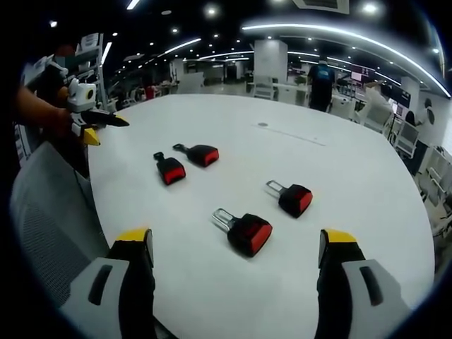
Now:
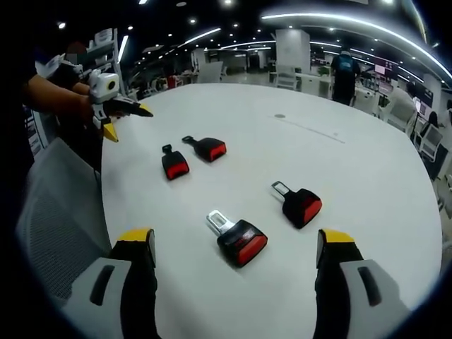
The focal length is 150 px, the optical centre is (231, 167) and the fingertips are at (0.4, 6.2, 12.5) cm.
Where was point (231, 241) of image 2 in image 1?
[241, 233]
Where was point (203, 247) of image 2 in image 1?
[210, 242]
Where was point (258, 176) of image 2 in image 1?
[251, 177]
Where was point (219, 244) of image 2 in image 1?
[229, 237]
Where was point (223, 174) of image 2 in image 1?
[218, 177]
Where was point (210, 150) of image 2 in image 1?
[204, 155]
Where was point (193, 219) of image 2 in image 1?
[198, 218]
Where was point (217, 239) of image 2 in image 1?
[226, 233]
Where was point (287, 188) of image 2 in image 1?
[280, 185]
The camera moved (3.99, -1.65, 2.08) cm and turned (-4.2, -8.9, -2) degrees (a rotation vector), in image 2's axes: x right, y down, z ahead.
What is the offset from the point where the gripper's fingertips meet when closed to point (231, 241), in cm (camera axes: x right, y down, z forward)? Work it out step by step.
Match in image 1: (241, 233)
Lens distortion: small
With the camera's turn undone = (241, 233) rotated by (4.2, 8.9, 2) degrees = (262, 222)
Shift in x = 262 − 231 = 31 px
Pixels from centre = 262 − 231 = 31 px
Depth = (focal length × move right − pixels from centre × move ahead) ÷ shift = (150 × 3.99 − 31 × 2.08) ÷ 31 = (598.5 − 64.48) ÷ 31 = 534.02 ÷ 31 = 17.2 cm
Right of the camera ≈ 0.0 cm
Down from the camera ≈ 9.4 cm
Offset = (right, down, depth) − fingertips = (0.0, 9.4, 17.2) − (0.4, 6.2, 12.5) = (-0.4, 3.2, 4.7) cm
Is that point where the fingertips would close? no
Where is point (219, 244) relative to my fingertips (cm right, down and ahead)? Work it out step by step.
Match in image 1: (229, 237)
Lens distortion: small
With the camera's turn undone = (229, 237) rotated by (4.2, 8.9, 2) degrees = (250, 225)
Shift in x = 250 − 219 = 31 px
Pixels from centre = 250 − 231 = 19 px
Depth = (focal length × move right − pixels from centre × move ahead) ÷ shift = (150 × 3.99 − 19 × 2.08) ÷ 31 = (598.5 − 39.52) ÷ 31 = 558.98 ÷ 31 = 18.0 cm
Right of the camera ≈ -1.5 cm
Down from the camera ≈ 10.3 cm
Offset = (right, down, depth) − fingertips = (-1.5, 10.3, 18.0) − (0.4, 6.2, 12.5) = (-1.9, 4.1, 5.5) cm
Is that point where the fingertips would close? no
